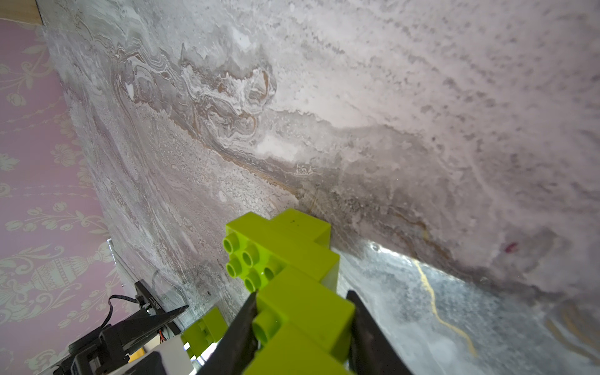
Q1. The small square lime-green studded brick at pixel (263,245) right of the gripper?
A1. no

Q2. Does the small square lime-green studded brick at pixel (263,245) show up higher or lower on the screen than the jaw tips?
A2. higher

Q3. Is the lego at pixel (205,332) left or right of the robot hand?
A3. left

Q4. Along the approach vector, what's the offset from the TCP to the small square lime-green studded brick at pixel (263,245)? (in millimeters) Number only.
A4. 18

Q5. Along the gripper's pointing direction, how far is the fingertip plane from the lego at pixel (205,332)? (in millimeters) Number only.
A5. 88

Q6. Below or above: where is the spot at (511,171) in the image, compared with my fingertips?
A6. above

